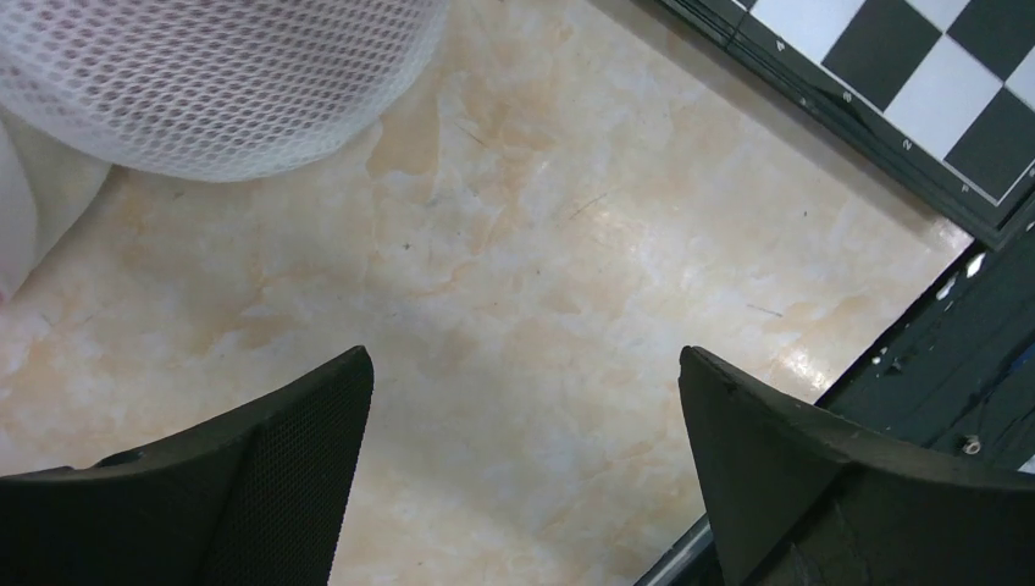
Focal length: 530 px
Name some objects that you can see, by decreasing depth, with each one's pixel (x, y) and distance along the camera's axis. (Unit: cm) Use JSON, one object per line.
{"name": "black and white chessboard", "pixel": [947, 87], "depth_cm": 21.2}
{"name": "white mesh fabric", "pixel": [198, 89], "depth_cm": 16.1}

